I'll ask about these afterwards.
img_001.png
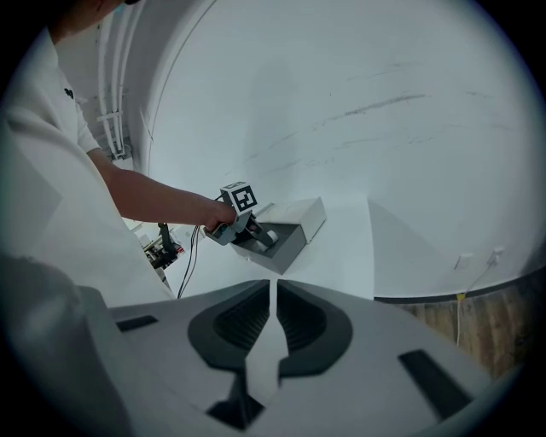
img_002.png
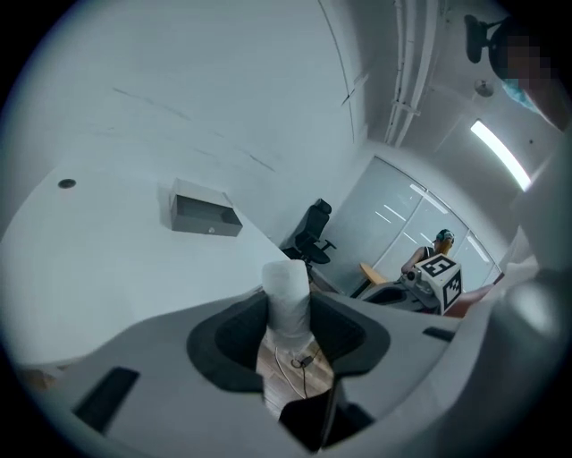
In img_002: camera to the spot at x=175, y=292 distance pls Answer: ~18.4 centimetres
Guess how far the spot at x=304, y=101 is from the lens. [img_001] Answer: ~34.9 centimetres
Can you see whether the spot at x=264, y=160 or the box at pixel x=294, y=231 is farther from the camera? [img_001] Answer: the spot at x=264, y=160
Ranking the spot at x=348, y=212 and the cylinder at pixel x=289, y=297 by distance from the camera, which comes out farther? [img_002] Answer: the spot at x=348, y=212
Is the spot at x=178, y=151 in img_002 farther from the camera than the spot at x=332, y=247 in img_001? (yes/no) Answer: yes
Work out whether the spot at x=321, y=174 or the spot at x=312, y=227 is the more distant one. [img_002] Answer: the spot at x=312, y=227
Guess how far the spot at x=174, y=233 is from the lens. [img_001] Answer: ~120.8 centimetres
